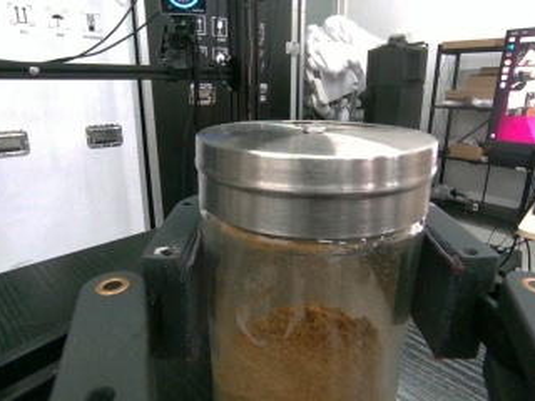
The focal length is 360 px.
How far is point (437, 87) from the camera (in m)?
2.645
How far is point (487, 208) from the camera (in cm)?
264.6
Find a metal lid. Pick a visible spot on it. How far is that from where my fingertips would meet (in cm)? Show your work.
Where the fingertips would meet: at (296, 220), depth: about 11.2 cm
Metal lid: at (325, 179), depth: about 6.1 cm
Ahead = object depth - fingertip depth = 6.1 - 11.2 = -5.1 cm
Right of the fingertips: about 0.1 cm
Down from the fingertips: about -1.0 cm
Straight-line distance = sqrt(ahead^2 + right^2 + down^2) = sqrt((-5.1)^2 + 0.1^2 + (-1.0)^2) = 5.2 cm
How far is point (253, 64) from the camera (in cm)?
117.5
